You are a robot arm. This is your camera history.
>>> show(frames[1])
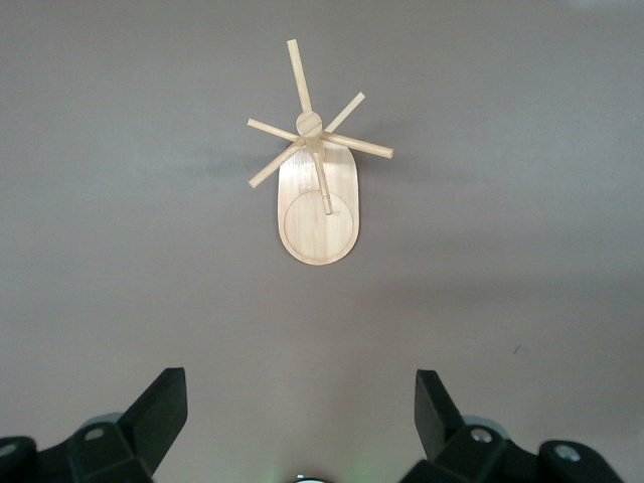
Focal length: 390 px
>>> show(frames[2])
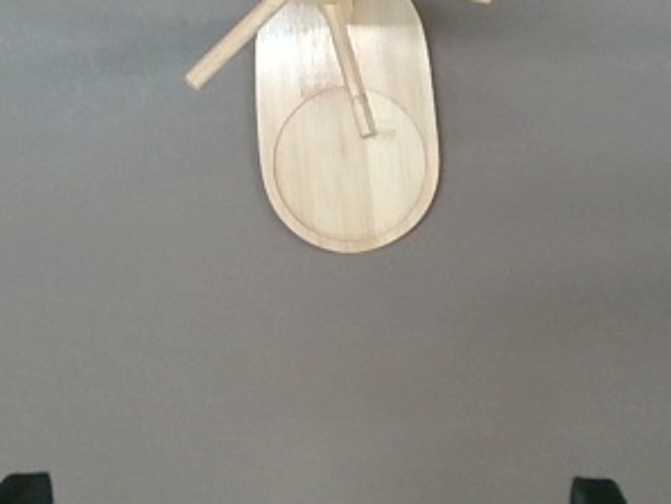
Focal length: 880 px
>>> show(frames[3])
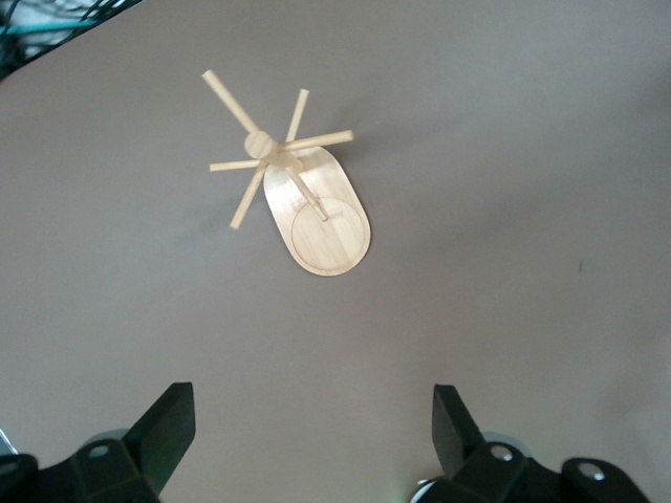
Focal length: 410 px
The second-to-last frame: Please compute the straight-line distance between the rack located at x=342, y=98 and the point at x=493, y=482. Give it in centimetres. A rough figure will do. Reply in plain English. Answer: Roughly 34 centimetres in a straight line.
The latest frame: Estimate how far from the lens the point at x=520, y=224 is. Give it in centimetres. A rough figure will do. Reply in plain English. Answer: 67 centimetres.
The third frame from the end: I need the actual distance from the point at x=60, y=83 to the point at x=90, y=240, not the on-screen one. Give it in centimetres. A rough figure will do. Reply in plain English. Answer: Around 27 centimetres.
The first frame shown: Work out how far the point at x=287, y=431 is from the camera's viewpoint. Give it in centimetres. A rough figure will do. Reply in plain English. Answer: Depth: 73 centimetres.
